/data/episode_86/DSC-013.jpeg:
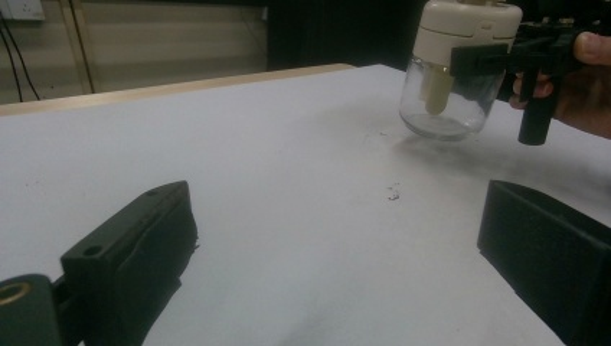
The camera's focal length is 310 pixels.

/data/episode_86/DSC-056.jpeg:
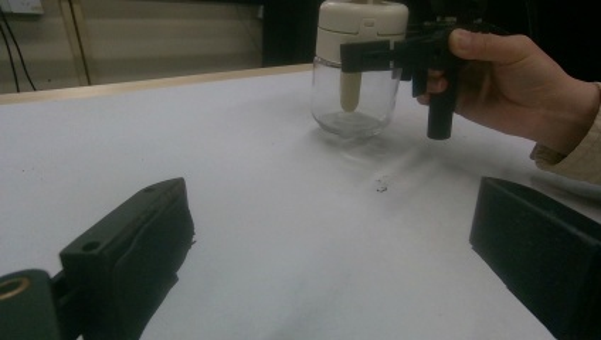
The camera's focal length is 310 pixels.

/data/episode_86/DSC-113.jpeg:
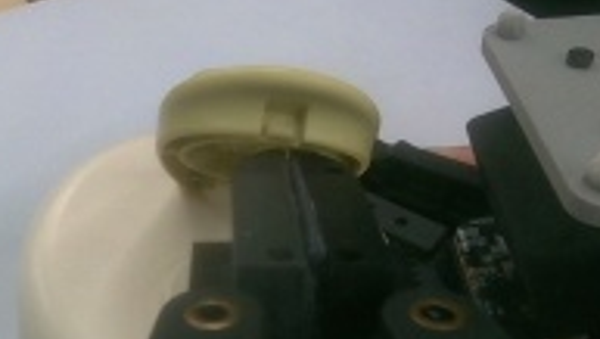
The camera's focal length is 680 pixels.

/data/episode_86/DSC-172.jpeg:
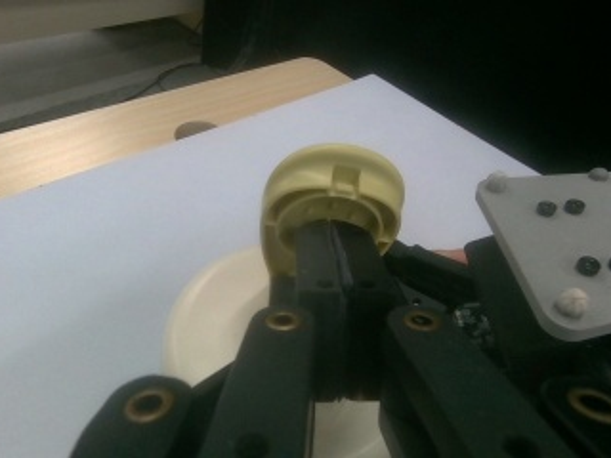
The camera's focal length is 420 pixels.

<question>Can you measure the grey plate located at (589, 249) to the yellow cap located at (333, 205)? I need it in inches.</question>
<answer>Somewhere around 2.4in.</answer>
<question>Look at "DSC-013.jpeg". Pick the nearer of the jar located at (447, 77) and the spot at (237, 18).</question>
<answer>I'd say the jar located at (447, 77).</answer>
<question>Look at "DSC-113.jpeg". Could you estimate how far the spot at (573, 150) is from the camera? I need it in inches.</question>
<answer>Maybe 4.3in.</answer>
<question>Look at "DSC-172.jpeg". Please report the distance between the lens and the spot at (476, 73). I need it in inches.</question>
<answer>23.9in, roughly.</answer>
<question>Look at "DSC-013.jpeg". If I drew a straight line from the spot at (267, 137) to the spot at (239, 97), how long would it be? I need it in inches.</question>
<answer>Estimated: 4.9in.</answer>
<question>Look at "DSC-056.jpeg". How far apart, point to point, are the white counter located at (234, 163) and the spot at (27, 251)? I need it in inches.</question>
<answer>That's roughly 5.8in.</answer>
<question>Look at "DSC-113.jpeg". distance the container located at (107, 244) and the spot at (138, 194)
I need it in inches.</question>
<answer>Somewhere around 0.6in.</answer>
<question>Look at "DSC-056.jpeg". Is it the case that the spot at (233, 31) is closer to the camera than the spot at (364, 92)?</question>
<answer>no</answer>
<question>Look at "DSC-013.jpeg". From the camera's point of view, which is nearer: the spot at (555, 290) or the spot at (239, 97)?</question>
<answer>the spot at (555, 290)</answer>
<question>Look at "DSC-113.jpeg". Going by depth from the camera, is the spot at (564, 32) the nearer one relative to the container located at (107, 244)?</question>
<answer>no</answer>
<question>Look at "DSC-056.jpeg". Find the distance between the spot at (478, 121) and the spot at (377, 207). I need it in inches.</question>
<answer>Best guess: 5.8in.</answer>
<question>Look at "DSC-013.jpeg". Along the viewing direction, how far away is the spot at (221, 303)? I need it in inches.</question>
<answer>I'd say 6.5in.</answer>
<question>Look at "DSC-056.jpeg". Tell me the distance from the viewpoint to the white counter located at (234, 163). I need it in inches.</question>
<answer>Close to 10.7in.</answer>
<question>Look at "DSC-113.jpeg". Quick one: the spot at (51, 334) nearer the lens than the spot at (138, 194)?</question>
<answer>yes</answer>
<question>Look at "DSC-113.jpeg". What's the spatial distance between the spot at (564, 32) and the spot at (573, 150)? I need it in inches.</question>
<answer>My estimate is 1.4in.</answer>
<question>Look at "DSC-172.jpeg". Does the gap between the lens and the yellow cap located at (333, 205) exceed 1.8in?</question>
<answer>yes</answer>
